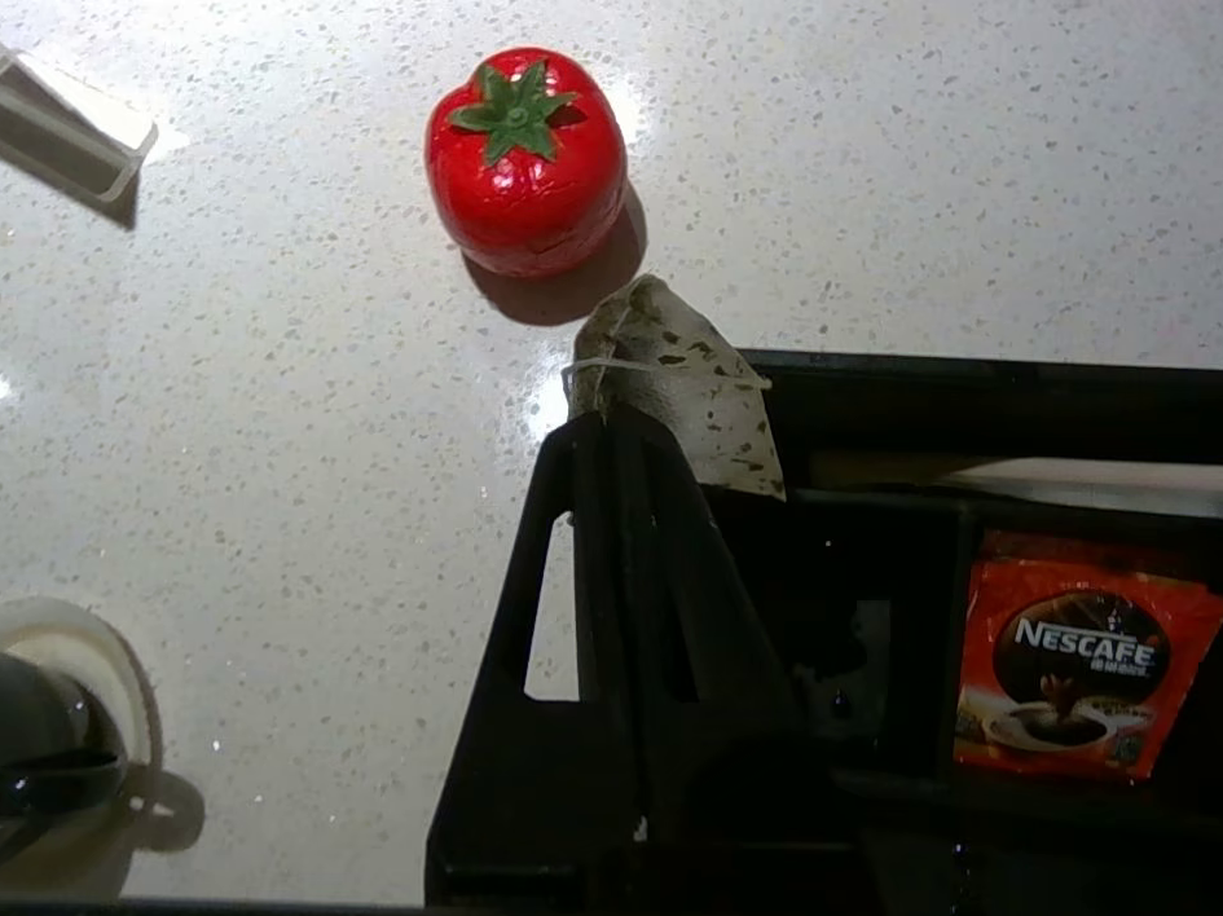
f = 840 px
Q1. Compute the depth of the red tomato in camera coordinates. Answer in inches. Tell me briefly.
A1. That's 10.9 in.

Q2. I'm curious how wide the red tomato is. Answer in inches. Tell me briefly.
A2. roughly 2.6 in

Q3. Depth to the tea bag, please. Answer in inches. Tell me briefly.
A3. Depth: 5.6 in.

